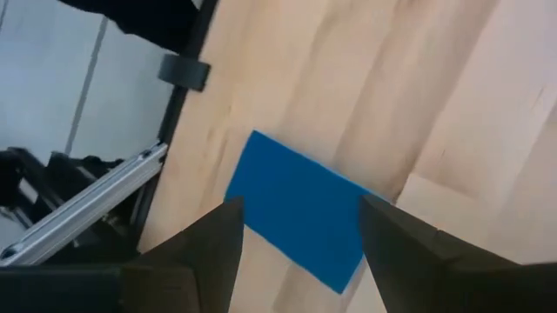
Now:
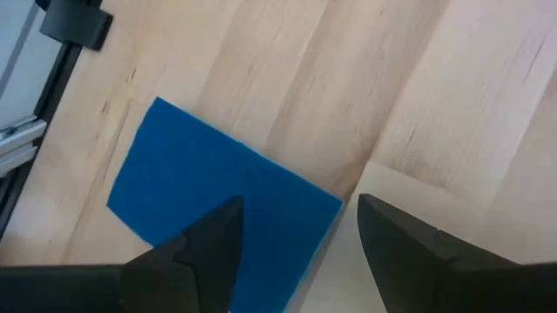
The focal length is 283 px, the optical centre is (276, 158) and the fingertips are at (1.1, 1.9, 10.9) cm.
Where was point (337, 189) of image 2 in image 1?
[387, 194]
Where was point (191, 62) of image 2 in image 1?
[273, 99]
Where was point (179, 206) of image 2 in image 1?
[274, 208]
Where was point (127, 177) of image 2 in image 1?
[236, 189]
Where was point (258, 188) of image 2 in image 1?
[330, 193]
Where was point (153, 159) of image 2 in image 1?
[253, 175]
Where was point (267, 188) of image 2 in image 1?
[336, 193]
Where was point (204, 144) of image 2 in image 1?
[289, 163]
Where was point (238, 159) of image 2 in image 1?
[314, 173]
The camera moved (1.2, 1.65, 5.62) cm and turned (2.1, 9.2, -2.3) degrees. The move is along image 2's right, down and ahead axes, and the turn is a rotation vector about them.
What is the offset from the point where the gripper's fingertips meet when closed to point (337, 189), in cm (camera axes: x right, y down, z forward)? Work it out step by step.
In image 1: (387, 194)
Lens distortion: small
With the camera's turn undone = (387, 194) rotated by (-2.1, -9.2, 2.3) degrees = (336, 206)
Shift in y = 206 − 189 = 17 px
Pixels from centre = 206 − 158 = 48 px
Depth = (focal length × move down − pixels from centre × move ahead) ÷ shift = (283 × 1.65 − 48 × 5.62) ÷ 17 = (466.95 − 269.76) ÷ 17 = 197.19 ÷ 17 = 11.6 cm
Right of the camera = (x − centre x) × depth ÷ focal length = (337 − 276) × 11.6 ÷ 283 = 2.5 cm
Down from the camera = (y − centre y) × depth ÷ focal length = (189 − 158) × 11.6 ÷ 283 = 1.3 cm
Offset = (right, down, depth) − fingertips = (2.5, 1.3, 11.6) − (1.1, 1.9, 10.9) = (1.4, -0.6, 0.7) cm
Is that point where the fingertips would close? maybe
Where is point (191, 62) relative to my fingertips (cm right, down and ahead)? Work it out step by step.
In image 1: (273, 99)
Lens distortion: small
With the camera's turn undone = (273, 99) rotated by (-2.1, -9.2, 2.3) degrees = (229, 108)
Shift in y = 108 − 62 = 46 px
Pixels from centre = 108 − 158 = -50 px
Depth = (focal length × move down − pixels from centre × move ahead) ÷ shift = (283 × 1.65 − (-50) × 5.62) ÷ 46 = (466.95 − (-281)) ÷ 46 = 747.95 ÷ 46 = 16.3 cm
Right of the camera = (x − centre x) × depth ÷ focal length = (191 − 276) × 16.3 ÷ 283 = -4.9 cm
Down from the camera = (y − centre y) × depth ÷ focal length = (62 − 158) × 16.3 ÷ 283 = -5.5 cm
Offset = (right, down, depth) − fingertips = (-4.9, -5.5, 16.3) − (1.1, 1.9, 10.9) = (-6.0, -7.4, 5.4) cm
Is that point where the fingertips would close? no
